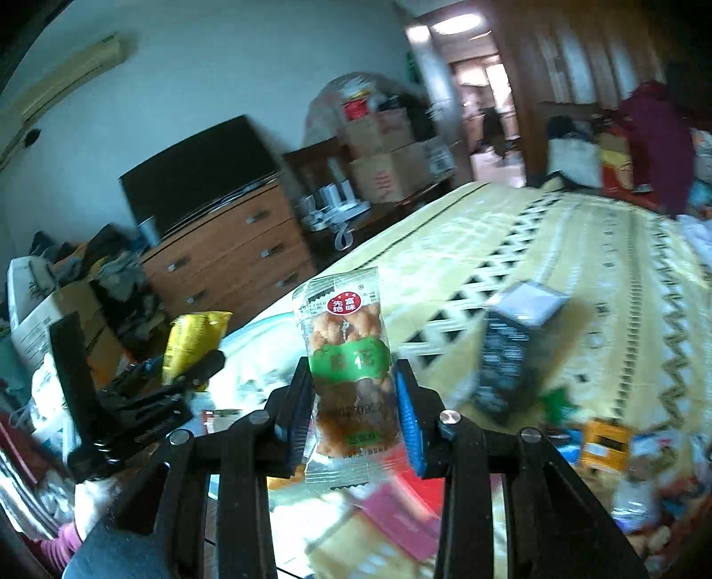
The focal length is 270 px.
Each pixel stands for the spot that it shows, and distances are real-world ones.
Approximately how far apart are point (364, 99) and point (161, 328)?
1.849m

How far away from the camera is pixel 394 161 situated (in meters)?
1.522

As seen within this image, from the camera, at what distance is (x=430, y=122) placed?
178.7 cm

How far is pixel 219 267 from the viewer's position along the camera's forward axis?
1150 mm

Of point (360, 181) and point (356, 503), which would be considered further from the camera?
point (360, 181)

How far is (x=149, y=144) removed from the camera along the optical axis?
40.98 inches

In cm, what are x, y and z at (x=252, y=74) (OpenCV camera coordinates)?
(-66.6, -146.3, 125.0)

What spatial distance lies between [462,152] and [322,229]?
1.780 meters

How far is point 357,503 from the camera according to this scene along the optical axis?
0.283 metres

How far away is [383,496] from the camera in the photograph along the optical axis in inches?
11.05

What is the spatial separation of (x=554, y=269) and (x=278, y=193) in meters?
1.189

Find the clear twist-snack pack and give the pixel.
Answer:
(345,356)

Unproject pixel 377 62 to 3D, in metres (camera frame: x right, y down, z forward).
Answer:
(0.196, -2.027, 1.705)

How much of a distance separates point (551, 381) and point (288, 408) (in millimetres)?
444

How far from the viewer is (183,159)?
1.133 metres

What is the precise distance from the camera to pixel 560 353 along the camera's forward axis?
0.377 metres

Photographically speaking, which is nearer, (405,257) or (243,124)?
(405,257)

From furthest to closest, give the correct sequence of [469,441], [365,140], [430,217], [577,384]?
1. [365,140]
2. [430,217]
3. [577,384]
4. [469,441]
